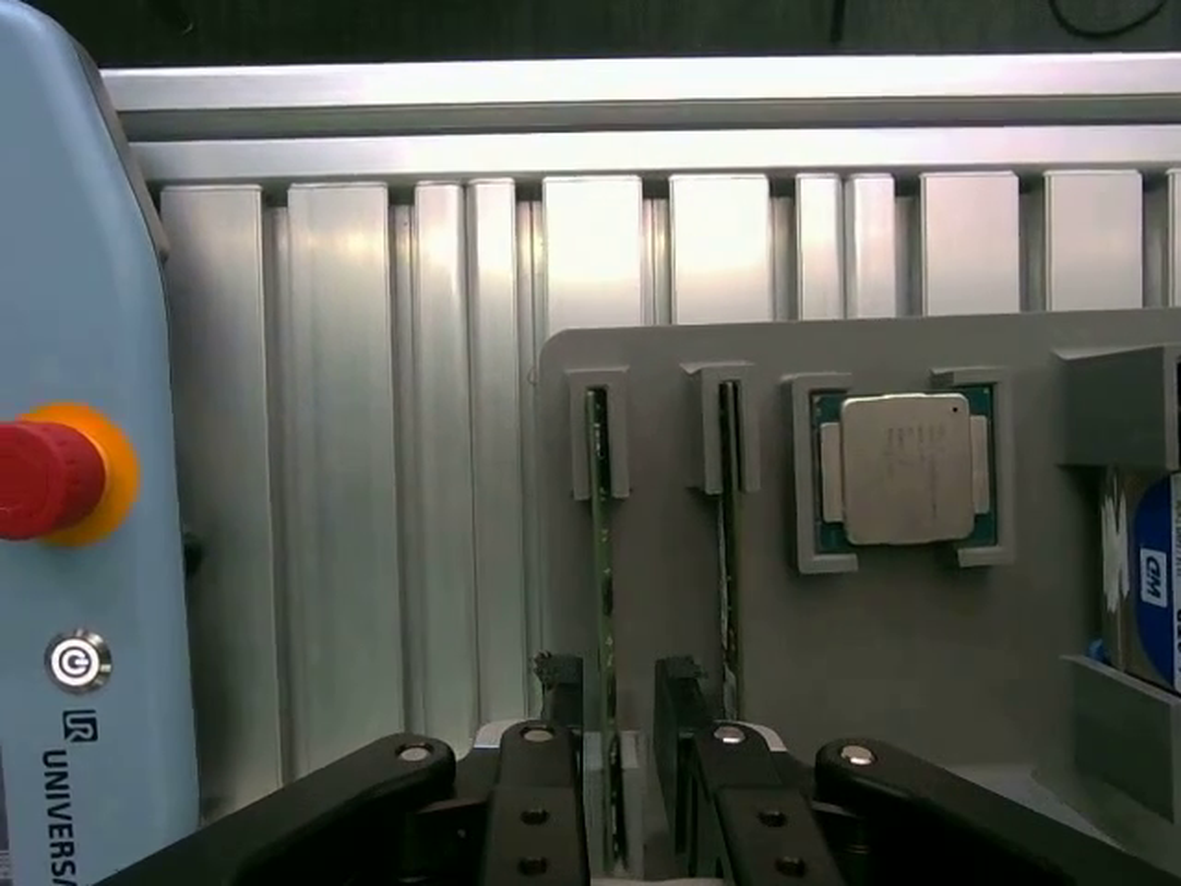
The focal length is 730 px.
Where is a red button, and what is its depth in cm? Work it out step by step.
Pixel: (50, 469)
Edges: (53, 423), (53, 532)
Size in the image = 532 − 423 = 109 px
Real size ≈ 2.6 cm
Distance = focal length × real size ÷ size in the image = 730 × 2.6 ÷ 109 = 17.4 cm
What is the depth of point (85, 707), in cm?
19.2
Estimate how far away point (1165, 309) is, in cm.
22.5
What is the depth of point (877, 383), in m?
0.22
